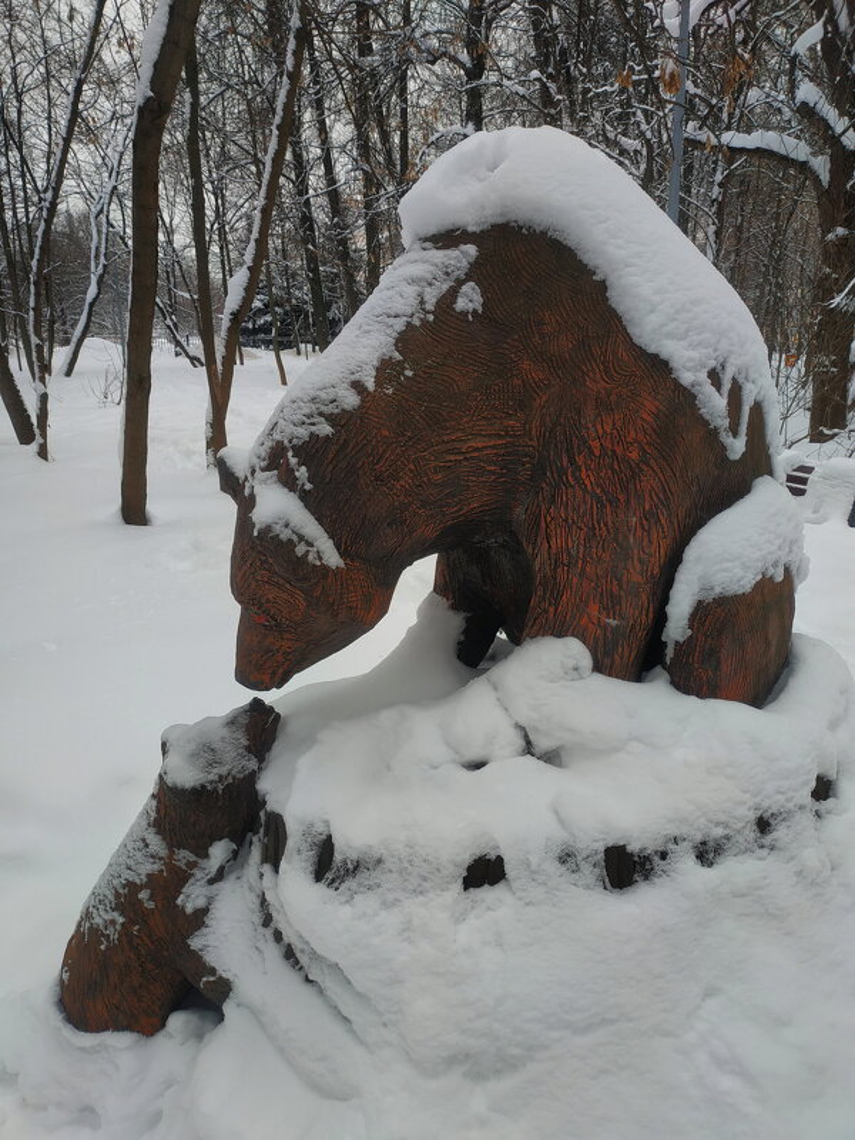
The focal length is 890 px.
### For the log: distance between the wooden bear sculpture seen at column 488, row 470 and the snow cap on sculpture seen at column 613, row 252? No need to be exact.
0.4 m

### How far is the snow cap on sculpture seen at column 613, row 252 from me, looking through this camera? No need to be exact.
1.6 m

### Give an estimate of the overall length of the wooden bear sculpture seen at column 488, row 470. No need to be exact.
1.8 m

